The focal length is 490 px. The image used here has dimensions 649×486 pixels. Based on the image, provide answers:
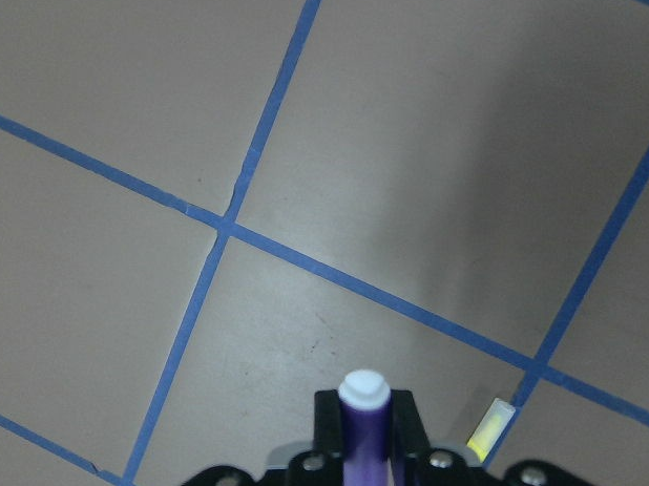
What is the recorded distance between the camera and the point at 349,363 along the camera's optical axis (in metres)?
0.357

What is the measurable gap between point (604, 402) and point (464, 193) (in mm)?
174

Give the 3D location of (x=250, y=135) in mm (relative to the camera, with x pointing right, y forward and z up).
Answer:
(-52, 343, 75)

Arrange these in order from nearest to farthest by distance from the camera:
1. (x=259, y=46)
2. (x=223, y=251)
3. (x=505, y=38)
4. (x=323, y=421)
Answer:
(x=323, y=421) < (x=505, y=38) < (x=259, y=46) < (x=223, y=251)

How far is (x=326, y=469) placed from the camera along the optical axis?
0.110 meters

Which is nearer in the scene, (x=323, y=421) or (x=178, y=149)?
(x=323, y=421)

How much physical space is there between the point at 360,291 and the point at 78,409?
25.4 cm

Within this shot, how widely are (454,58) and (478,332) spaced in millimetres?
185

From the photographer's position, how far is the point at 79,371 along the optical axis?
39.2 centimetres

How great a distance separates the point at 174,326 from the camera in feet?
1.226

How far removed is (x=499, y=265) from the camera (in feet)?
1.085

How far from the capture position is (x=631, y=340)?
1.066 feet

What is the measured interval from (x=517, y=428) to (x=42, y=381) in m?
0.373

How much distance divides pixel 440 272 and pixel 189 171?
0.632 ft

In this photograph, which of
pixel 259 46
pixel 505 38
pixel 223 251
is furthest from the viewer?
pixel 223 251

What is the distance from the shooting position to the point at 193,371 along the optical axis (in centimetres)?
37.7

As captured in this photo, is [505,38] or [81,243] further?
[81,243]

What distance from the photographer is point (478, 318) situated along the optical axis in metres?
0.338

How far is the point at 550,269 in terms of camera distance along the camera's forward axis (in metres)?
0.326

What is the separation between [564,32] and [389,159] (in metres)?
0.132

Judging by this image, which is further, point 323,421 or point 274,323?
point 274,323

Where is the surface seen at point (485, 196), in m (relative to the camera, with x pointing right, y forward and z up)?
(0.108, 0.325, 0.031)

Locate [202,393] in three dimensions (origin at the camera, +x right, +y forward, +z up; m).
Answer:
(-0.095, 0.379, -0.117)
